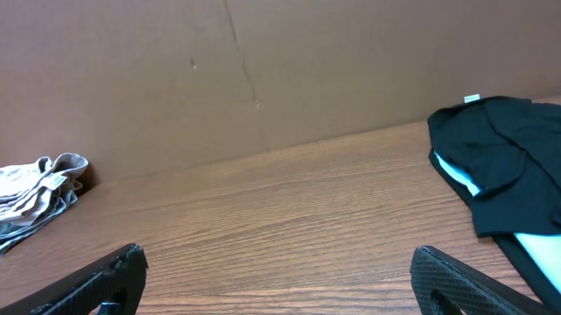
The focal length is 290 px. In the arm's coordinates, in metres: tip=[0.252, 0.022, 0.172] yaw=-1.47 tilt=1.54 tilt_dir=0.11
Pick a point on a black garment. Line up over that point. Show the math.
Black garment: pixel (495, 134)
Going straight down, the gripper lands: below the picture
Error right in the picture ≈ 0.273 m
Error up in the picture ≈ 0.298 m
Picture right, in the arm's axes = (cos(yaw), sin(yaw)) = (cos(-1.47), sin(-1.47)) = (0.101, -0.995)
Picture up, in the arm's axes = (-sin(yaw), cos(yaw)) = (0.995, 0.101)
Move = error right · picture right + error up · picture up = 0.273 · (0.101, -0.995) + 0.298 · (0.995, 0.101) = (0.324, -0.242) m
New position = tip + move = (0.252, 0.022) + (0.324, -0.242) = (0.576, -0.220) m
Distance to move = √(0.324² + (-0.242)²) = 0.404 m
Lined up to begin with (within 0.02 m)? 0.404 ≥ 0.02, so no
